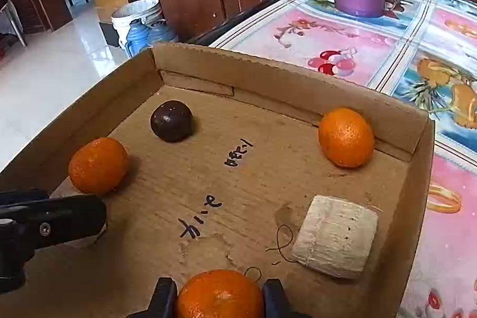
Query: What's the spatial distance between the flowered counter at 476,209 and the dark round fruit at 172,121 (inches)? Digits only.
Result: 7.5
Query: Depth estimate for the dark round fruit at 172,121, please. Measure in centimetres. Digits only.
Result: 18.7
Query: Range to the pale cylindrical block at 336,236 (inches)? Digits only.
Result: 4.5
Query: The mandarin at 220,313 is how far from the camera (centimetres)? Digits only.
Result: 10.1
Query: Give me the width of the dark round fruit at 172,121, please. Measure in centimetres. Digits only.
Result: 2.7
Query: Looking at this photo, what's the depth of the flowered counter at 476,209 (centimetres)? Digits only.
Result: 13.9
